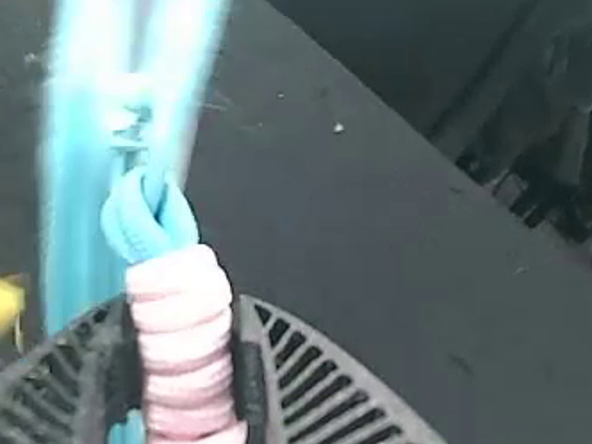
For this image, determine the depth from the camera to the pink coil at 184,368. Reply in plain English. About 12.3 cm.
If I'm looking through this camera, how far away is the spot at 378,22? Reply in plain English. Looks like 76.2 cm.
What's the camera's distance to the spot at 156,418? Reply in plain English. It's about 12.6 cm away.
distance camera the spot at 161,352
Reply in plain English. Roughly 12.2 cm from the viewpoint.
